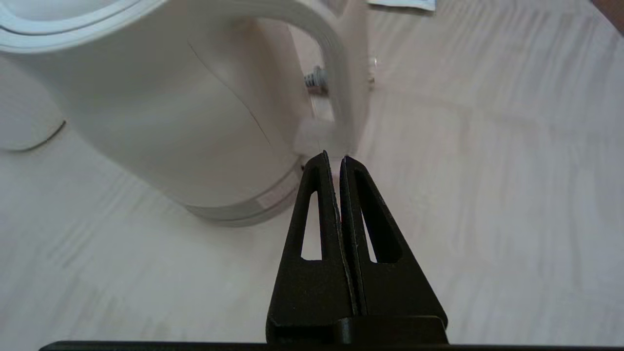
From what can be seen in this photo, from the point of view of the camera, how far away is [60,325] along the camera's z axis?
0.257 m

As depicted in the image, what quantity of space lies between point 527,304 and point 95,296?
0.342 metres

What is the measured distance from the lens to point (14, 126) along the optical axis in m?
0.321

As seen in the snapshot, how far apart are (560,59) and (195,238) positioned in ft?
1.200

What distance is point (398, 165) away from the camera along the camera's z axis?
0.279 m

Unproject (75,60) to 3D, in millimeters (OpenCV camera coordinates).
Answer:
(-86, -41, 112)

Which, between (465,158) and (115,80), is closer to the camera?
(115,80)

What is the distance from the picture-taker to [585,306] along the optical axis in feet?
0.720

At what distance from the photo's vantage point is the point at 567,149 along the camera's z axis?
0.859 ft

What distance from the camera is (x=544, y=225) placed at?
245 mm

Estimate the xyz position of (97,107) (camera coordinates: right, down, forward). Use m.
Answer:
(-0.093, -0.029, 0.134)

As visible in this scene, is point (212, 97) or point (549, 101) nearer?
point (212, 97)

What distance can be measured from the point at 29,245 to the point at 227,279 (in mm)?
198

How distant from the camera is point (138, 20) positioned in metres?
0.105

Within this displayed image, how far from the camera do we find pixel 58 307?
0.263 m

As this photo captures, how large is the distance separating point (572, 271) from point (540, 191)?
64 mm

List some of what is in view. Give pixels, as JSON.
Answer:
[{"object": "handle", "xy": [341, 72]}]

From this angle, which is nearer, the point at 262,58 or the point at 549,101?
the point at 262,58
